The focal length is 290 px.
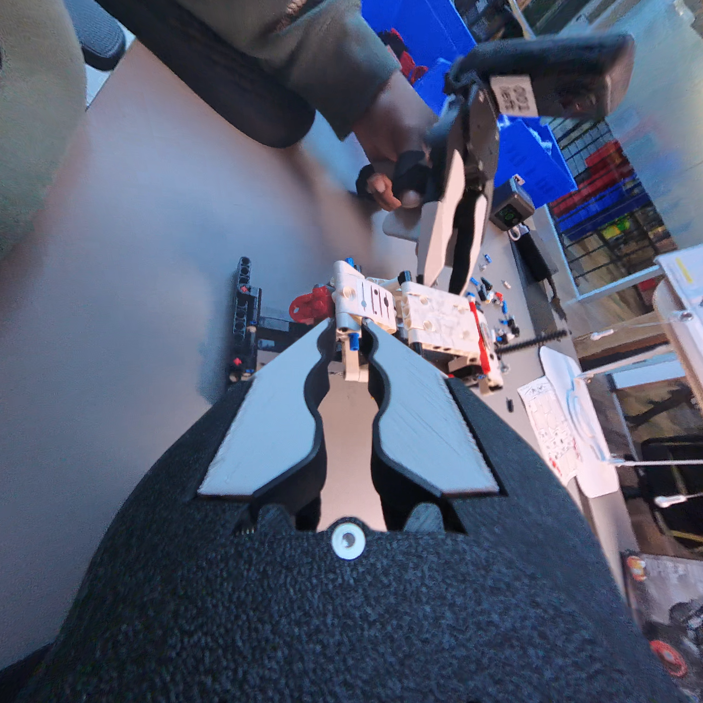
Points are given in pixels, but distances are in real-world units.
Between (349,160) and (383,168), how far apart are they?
7.8 cm

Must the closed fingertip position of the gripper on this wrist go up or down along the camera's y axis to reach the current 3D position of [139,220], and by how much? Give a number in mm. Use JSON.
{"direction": "up", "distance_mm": 63}

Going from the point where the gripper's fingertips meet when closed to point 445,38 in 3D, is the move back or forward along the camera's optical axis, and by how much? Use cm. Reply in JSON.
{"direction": "forward", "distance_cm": 34.3}

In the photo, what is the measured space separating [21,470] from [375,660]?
154 mm

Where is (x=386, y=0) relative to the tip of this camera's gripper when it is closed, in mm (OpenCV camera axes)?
(56, -545, 318)

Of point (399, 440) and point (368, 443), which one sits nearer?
point (399, 440)

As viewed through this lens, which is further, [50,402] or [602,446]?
[602,446]

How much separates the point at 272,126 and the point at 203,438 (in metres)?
0.28

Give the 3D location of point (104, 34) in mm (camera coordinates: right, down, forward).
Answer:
(-172, -221, 205)

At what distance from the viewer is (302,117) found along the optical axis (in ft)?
0.93

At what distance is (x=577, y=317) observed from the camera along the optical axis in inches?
130.56

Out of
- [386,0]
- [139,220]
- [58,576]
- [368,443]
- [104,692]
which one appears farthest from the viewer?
[386,0]

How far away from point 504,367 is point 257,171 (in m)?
0.36

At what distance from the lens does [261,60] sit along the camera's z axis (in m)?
0.24

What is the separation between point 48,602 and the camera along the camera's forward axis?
109mm

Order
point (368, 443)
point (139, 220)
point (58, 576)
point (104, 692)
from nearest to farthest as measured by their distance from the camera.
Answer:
point (104, 692) < point (58, 576) < point (139, 220) < point (368, 443)

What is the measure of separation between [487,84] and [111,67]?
0.27 meters

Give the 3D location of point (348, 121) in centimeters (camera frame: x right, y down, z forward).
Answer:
(-0.3, -20.4, 26.1)

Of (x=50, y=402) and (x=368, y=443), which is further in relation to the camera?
(x=368, y=443)

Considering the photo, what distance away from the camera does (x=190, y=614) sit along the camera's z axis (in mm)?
43

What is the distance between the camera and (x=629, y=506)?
236.2cm

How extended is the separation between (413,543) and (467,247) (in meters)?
0.26

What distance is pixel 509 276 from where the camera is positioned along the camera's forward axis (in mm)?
512

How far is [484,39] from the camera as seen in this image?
2.55m

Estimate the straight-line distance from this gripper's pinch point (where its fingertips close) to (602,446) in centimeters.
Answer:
56.4

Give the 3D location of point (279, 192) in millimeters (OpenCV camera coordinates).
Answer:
(-61, -136, 251)

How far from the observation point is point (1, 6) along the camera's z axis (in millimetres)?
108
